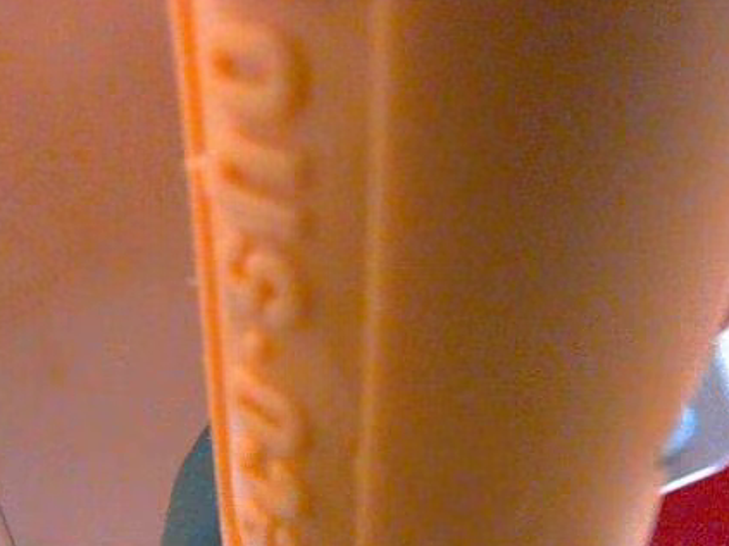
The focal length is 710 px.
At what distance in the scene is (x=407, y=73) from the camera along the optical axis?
47mm

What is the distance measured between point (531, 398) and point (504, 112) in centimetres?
2.2

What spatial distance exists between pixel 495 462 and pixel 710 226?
0.078 ft

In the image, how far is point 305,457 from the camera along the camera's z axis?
6.0cm

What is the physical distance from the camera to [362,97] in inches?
1.90

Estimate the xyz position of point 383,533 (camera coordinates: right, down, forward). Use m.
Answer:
(0.002, 0.022, 0.059)

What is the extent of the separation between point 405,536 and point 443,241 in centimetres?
2.6

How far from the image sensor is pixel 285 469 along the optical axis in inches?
2.44

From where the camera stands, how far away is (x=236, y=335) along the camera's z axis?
0.060 m

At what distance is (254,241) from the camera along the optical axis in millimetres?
56

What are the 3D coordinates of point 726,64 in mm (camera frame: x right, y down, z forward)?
(24, -14, 48)

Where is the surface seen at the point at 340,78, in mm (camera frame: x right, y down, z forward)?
(-2, -13, 48)

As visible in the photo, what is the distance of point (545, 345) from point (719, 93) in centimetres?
2.1

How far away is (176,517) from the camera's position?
77mm

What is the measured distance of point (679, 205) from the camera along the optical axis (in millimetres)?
51

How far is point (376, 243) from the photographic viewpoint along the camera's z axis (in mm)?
51
